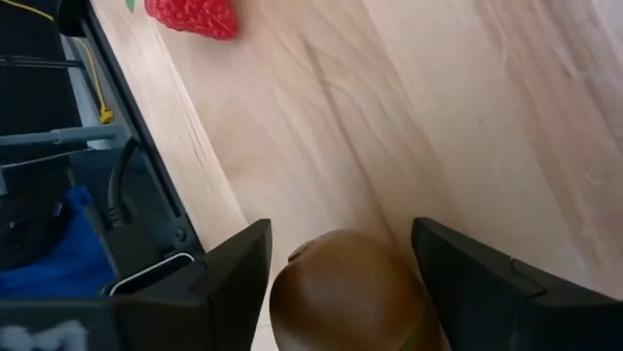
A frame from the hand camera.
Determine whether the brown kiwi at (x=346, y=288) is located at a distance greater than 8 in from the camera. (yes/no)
No

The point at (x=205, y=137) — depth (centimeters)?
15.6 cm.

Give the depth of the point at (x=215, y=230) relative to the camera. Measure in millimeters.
Somewhere near 170 mm.

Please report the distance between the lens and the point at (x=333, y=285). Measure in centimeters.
8.7 cm or so.

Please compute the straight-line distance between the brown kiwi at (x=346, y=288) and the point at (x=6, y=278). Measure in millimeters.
739 mm

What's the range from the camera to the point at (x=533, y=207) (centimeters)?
9.0 cm or so.

